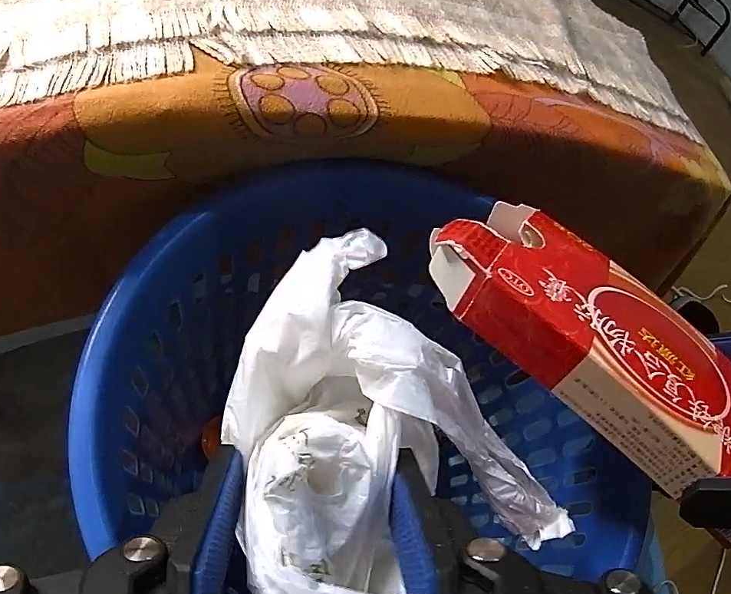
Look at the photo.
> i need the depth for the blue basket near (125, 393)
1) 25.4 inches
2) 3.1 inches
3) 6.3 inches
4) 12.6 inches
3
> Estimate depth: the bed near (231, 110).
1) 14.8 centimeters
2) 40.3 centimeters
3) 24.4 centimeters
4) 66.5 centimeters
1
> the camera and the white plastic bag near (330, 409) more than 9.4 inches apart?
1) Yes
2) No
2
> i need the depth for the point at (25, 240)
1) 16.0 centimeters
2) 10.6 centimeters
1
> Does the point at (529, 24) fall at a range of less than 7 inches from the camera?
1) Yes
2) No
2
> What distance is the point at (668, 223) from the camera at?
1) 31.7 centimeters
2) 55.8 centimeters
1
